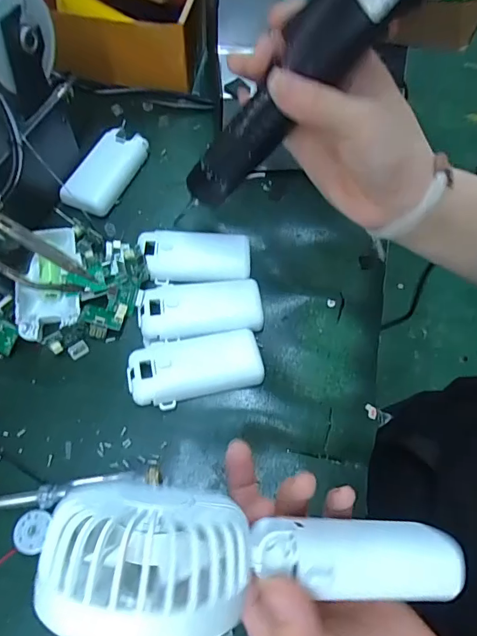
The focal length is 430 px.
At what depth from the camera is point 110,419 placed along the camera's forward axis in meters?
0.30

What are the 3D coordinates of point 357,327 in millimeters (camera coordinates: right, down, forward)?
(95, 8, 340)

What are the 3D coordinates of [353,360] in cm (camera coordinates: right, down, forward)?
(8.9, 3.3, 32.9)

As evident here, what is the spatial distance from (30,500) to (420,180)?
1.027ft

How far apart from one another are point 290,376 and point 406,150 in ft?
0.55

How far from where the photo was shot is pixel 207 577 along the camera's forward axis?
0.522ft

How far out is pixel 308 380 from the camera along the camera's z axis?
12.63 inches

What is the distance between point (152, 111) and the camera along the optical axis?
1.427 feet

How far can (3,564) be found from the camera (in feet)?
0.83

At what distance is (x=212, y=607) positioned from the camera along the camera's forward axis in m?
0.15

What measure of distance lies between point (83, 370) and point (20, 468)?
3.00 inches

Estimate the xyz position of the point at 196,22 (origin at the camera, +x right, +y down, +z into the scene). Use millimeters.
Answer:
(-45, -319, 482)

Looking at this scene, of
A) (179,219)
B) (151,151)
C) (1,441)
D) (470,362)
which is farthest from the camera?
(470,362)

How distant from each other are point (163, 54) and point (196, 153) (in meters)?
0.10

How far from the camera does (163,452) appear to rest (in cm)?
29.0

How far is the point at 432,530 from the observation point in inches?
8.29

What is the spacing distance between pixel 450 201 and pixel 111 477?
28.6cm

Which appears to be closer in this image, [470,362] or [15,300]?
[15,300]

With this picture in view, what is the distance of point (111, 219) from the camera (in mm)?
373

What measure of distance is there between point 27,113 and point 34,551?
30.3 cm

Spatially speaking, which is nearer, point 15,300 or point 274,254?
point 15,300

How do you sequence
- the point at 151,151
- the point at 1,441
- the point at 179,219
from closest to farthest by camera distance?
the point at 1,441
the point at 179,219
the point at 151,151

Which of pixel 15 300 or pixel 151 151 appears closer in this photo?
pixel 15 300
